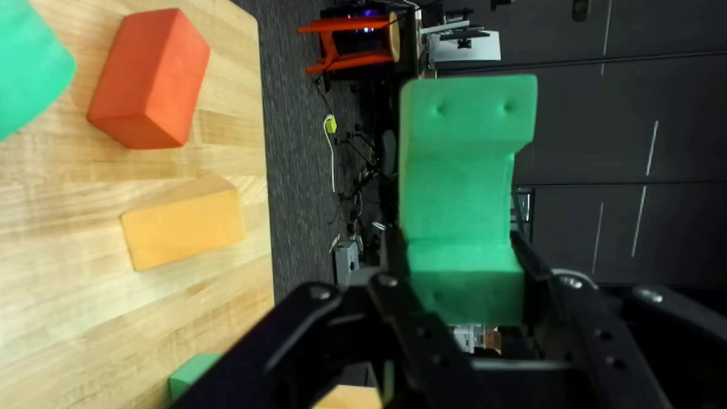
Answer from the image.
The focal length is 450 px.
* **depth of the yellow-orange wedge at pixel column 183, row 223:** 0.28 m
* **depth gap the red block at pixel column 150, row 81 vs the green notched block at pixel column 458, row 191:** 0.09 m
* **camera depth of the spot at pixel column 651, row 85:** 4.35 m
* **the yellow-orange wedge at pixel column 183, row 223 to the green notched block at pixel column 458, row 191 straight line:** 0.20 m
